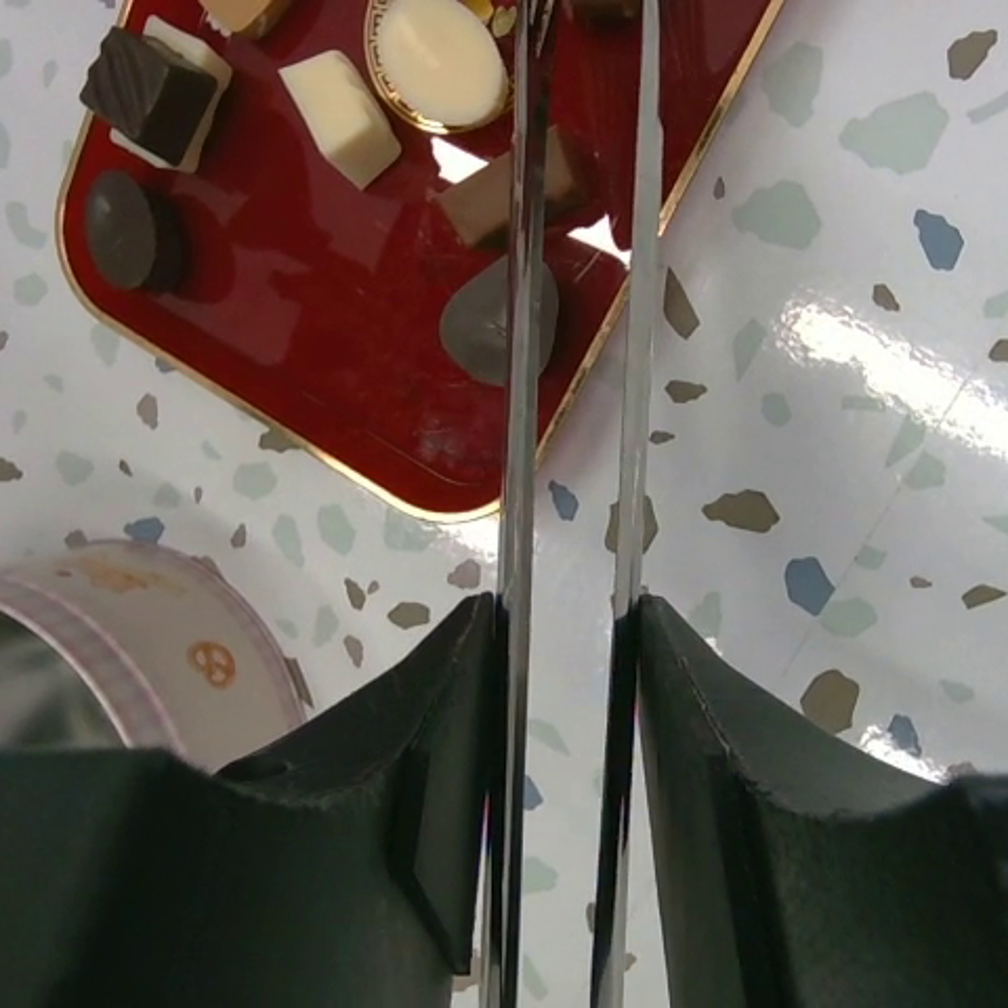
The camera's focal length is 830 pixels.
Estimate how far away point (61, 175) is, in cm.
26.5
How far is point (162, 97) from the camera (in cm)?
21.7
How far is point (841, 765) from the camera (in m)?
0.07
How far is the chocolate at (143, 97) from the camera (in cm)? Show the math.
Physical size ≈ 2.6 cm
Edge pixels: (122, 134), (172, 51)
Size in the image = √((172 − 122)² + (134 − 51)²) = 97 px
Depth = focal length × physical size / size in the image = 830 × 2.6 / 97 = 22.2 cm
